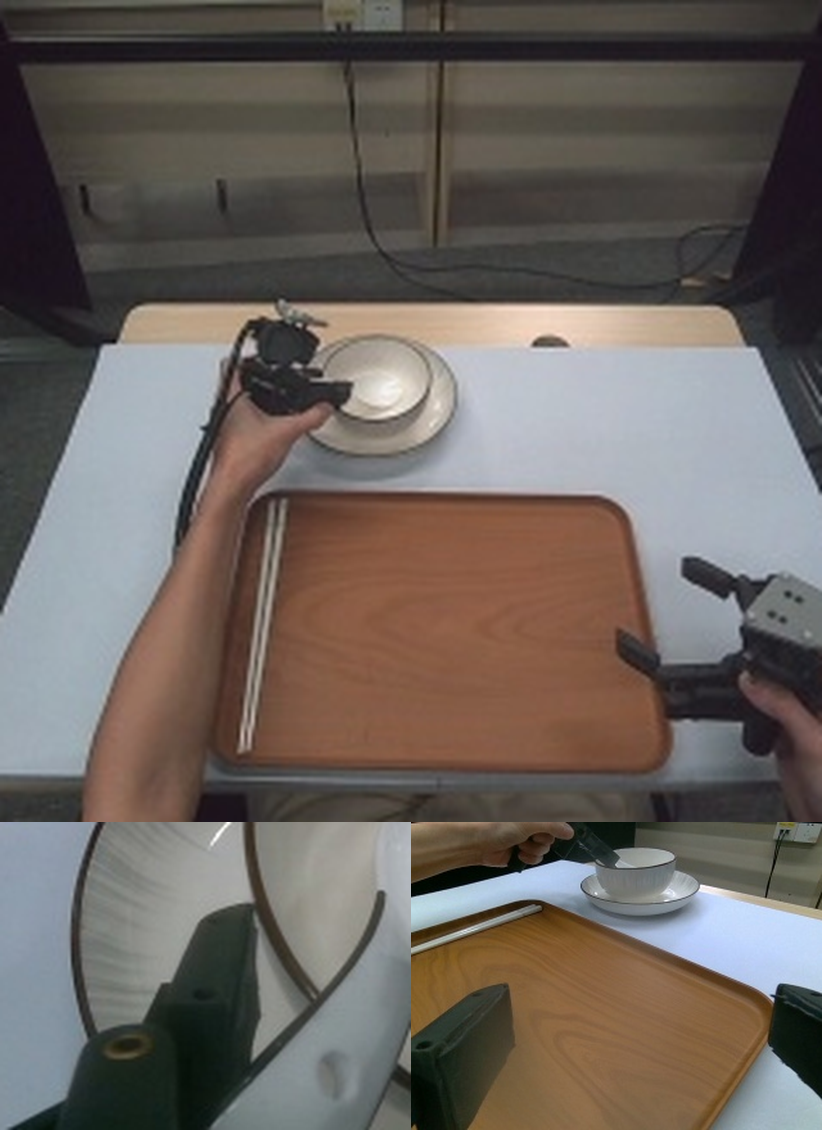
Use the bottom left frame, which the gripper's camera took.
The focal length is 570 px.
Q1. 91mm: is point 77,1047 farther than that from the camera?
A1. Yes.

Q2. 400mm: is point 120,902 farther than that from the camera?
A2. No.

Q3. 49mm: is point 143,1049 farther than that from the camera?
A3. Yes.

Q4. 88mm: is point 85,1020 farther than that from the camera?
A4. Yes.

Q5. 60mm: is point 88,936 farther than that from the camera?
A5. Yes.

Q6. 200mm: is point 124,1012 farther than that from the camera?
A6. No.

